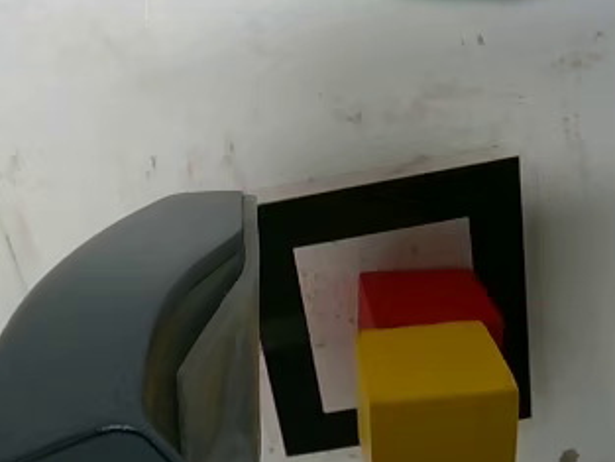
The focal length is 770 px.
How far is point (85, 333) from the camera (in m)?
0.090
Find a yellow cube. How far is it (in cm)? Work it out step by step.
Pixel: (439, 396)
Opposite edges: (360, 415), (517, 415)
Size in pixels = 517 - 360 = 157 px
Actual size ≈ 4.2 cm
Distance = focal length · actual size / size in pixels = 770 · 4.2 / 157 = 20.6 cm
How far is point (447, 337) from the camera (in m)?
0.228
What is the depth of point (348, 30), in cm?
24.0
